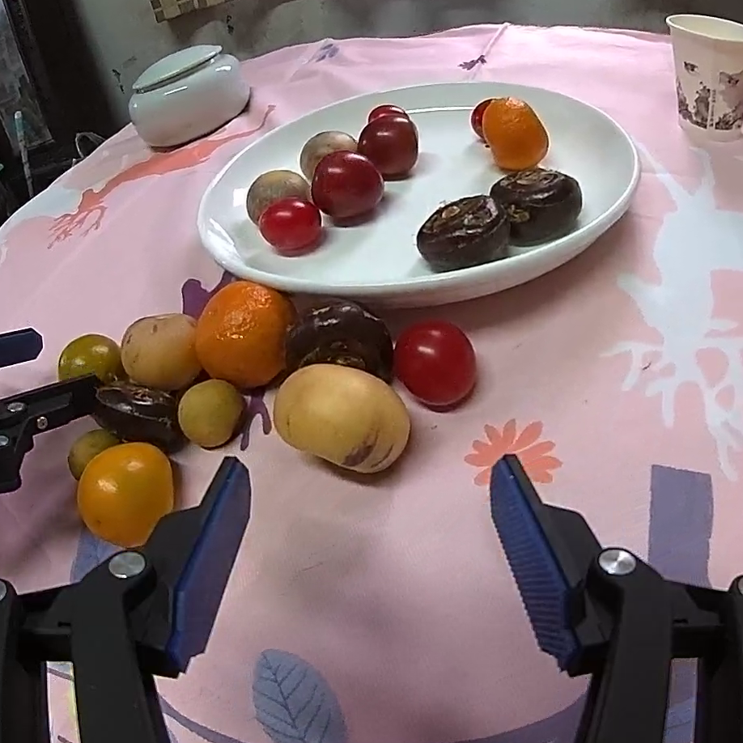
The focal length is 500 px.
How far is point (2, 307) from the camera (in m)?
0.33
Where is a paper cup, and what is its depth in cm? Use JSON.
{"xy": [711, 80], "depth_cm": 24.5}
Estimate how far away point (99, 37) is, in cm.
116.2
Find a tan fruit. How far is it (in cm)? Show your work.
Pixel: (342, 418)
Edge pixels: (277, 389), (408, 443)
Size in pixels = √((408 − 277)² + (443 − 389)²) = 142 px
Actual size ≈ 4.7 cm
Distance = focal length × actual size ÷ size in pixels = 500 × 4.7 ÷ 142 = 16.5 cm
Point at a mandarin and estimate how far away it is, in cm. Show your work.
Pixel: (248, 333)
Edge pixels: (232, 384), (251, 282)
Size in pixels = √((251 − 232)² + (384 − 282)²) = 104 px
Actual size ≈ 4.3 cm
Distance = focal length × actual size ÷ size in pixels = 500 × 4.3 ÷ 104 = 20.7 cm
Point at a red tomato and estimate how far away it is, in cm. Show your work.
Pixel: (433, 364)
Edge pixels: (407, 327), (467, 399)
Size in pixels = √((467 − 407)² + (399 − 327)²) = 94 px
Actual size ≈ 3.5 cm
Distance = focal length × actual size ÷ size in pixels = 500 × 3.5 ÷ 94 = 18.6 cm
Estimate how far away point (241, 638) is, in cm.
14.1
